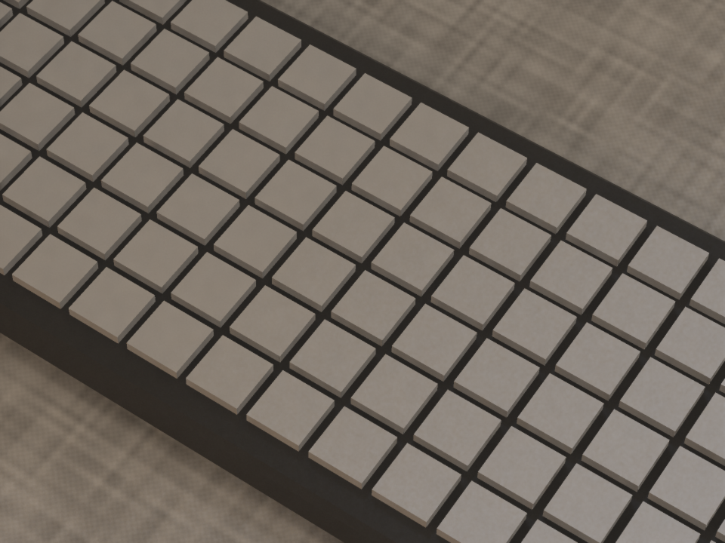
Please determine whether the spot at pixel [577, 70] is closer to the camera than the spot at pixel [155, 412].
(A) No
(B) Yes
A
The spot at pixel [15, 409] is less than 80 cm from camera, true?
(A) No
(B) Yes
B
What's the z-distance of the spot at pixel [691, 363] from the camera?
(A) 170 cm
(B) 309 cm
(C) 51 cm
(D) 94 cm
C
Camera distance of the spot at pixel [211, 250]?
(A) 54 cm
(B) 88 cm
A
